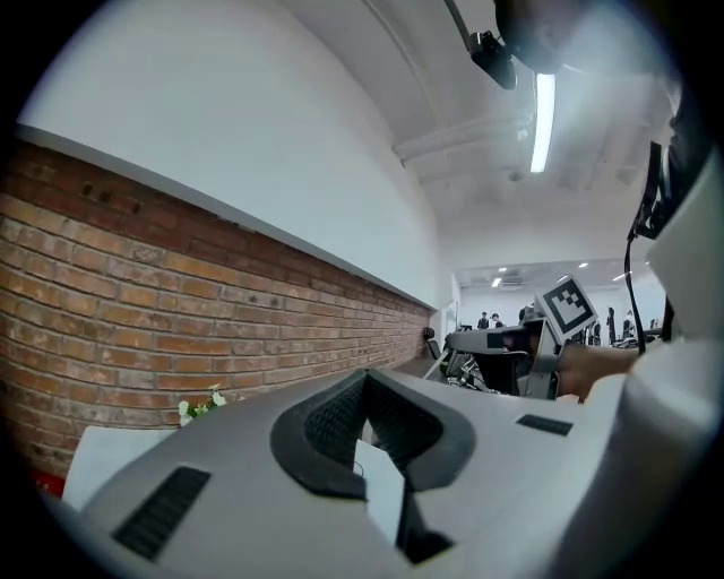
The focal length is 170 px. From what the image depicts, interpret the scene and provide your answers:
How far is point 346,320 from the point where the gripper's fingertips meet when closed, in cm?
85.0

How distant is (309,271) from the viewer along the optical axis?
0.750 metres

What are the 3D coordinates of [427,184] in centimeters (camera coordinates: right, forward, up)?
(91.3, 208.1, 143.3)

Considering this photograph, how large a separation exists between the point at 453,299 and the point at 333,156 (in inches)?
96.95

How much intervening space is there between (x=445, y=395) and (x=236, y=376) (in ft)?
2.142

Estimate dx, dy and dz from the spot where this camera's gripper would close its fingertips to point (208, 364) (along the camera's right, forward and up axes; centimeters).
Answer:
(-47.9, 28.6, -18.5)

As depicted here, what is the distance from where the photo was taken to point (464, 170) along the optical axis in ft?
5.597

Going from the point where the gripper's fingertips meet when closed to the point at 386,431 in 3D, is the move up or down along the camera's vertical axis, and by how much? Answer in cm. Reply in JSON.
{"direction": "down", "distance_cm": 3.0}

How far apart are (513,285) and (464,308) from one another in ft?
6.613

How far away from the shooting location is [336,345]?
2.847ft

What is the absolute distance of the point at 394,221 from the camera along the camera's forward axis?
47.82 inches

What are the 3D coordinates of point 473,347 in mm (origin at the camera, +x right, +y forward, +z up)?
(145, 192, -78)

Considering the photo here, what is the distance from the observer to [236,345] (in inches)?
18.90

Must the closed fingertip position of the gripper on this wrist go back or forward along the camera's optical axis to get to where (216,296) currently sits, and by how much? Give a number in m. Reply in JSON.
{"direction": "forward", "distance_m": 0.330}

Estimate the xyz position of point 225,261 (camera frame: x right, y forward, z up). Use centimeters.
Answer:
(-43.9, 46.6, 8.4)

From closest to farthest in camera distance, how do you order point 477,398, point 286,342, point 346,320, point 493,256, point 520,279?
1. point 477,398
2. point 286,342
3. point 346,320
4. point 493,256
5. point 520,279

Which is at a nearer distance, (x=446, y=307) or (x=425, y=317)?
(x=425, y=317)

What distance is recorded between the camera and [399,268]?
125.5 centimetres

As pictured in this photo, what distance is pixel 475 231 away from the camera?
242.1 cm

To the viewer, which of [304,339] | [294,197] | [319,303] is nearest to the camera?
[294,197]

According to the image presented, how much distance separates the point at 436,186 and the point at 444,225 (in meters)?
0.841

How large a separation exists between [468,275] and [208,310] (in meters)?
6.189

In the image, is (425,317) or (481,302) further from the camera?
(481,302)

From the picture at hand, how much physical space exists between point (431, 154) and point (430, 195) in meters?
0.957

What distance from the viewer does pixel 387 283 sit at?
42.62 inches

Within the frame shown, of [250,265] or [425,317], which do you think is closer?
[250,265]

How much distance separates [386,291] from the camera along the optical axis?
53.08 inches
